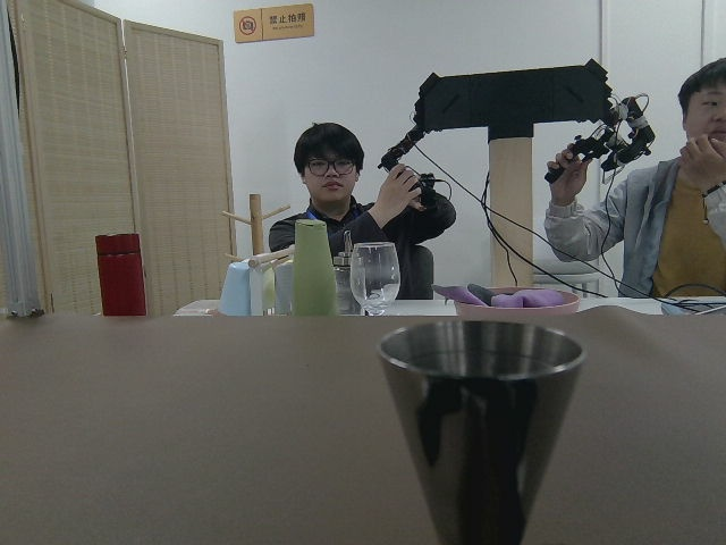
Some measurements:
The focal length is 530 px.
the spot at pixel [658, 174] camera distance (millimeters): 1451
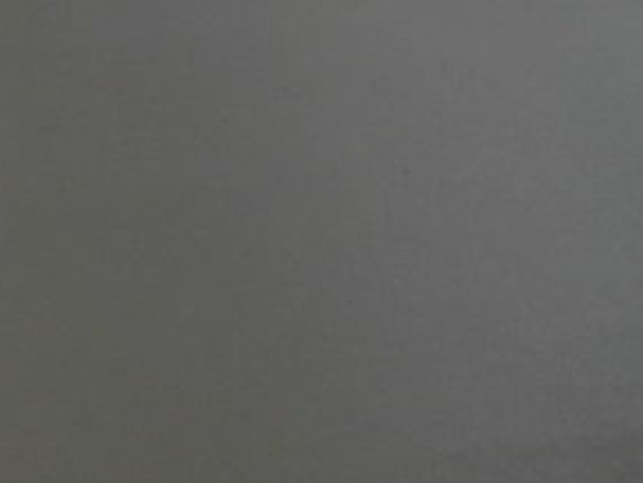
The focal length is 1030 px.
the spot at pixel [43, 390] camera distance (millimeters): 328
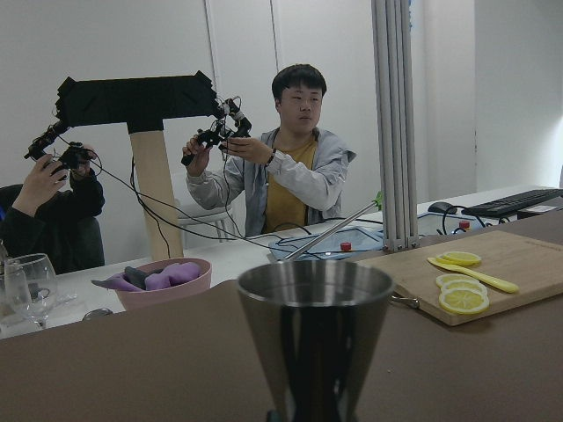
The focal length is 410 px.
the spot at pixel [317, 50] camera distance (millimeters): 2714
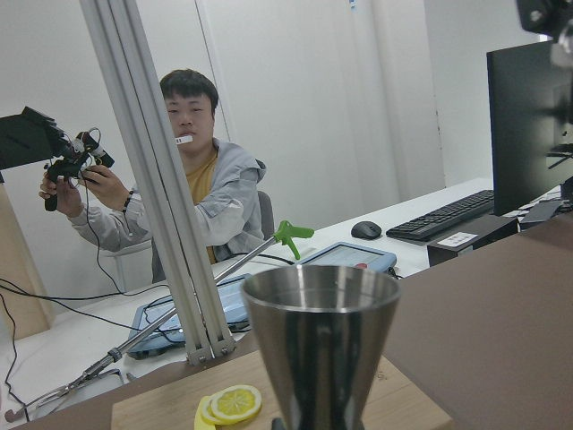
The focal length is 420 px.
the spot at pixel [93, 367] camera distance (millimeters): 791
